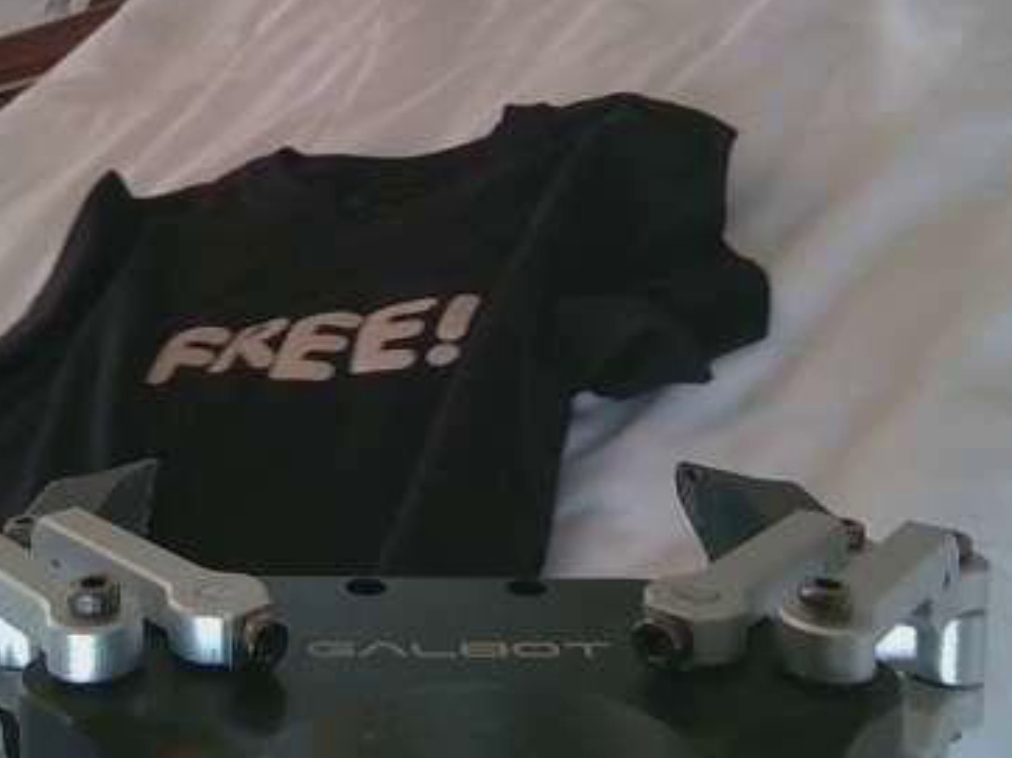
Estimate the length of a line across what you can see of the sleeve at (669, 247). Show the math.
Real size ≈ 8.1 cm
Endpoints: (563, 247), (731, 247)
Size in the image = 731 − 563 = 168 px
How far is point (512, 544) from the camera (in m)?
0.38
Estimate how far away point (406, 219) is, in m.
0.63
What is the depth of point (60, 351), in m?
0.61
